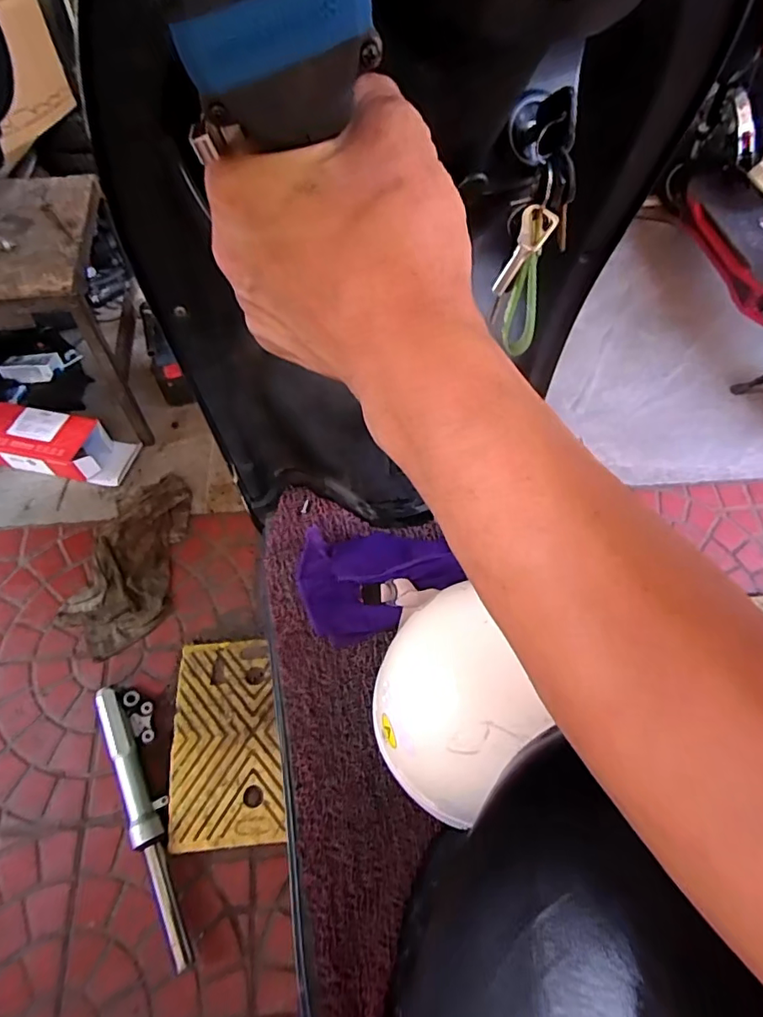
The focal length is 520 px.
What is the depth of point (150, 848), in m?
0.738
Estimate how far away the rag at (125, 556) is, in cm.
95.2
